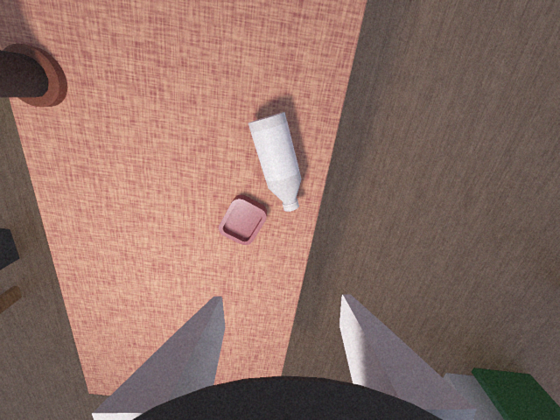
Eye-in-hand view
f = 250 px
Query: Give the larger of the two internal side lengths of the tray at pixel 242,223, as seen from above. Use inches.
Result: 3 inches.
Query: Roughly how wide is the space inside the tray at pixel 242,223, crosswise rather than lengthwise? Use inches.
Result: 2 inches.
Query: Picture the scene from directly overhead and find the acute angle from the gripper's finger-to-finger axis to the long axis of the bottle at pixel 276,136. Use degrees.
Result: 75°.
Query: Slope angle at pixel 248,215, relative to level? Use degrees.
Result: 0°.
